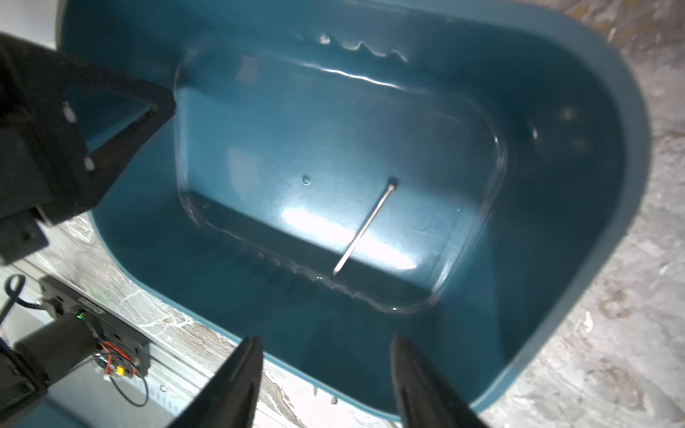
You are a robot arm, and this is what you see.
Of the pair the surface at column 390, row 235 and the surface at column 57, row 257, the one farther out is the surface at column 57, row 257.
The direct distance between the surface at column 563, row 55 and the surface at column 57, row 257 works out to 0.512 metres.
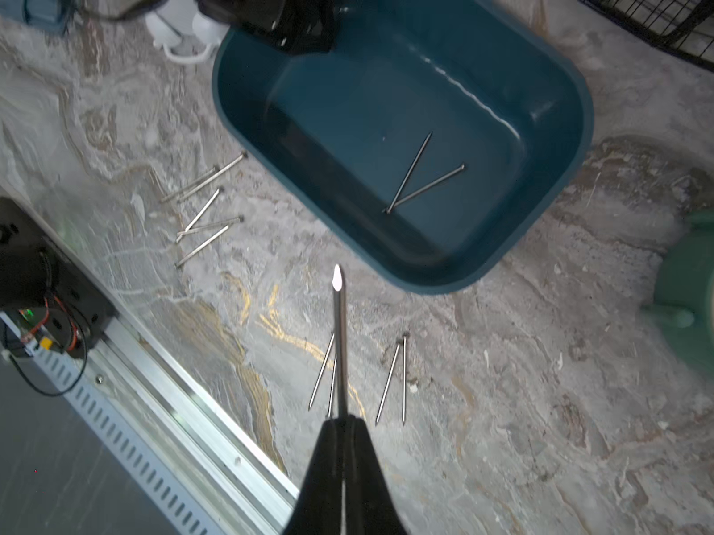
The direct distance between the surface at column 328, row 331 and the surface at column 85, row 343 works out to 0.266 metres.
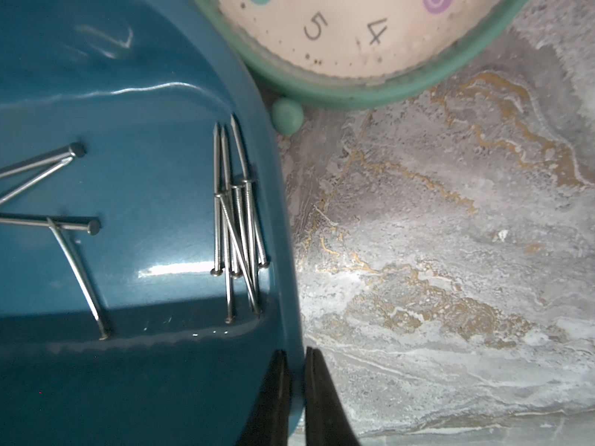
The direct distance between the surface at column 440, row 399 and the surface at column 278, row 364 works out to 0.174 metres.
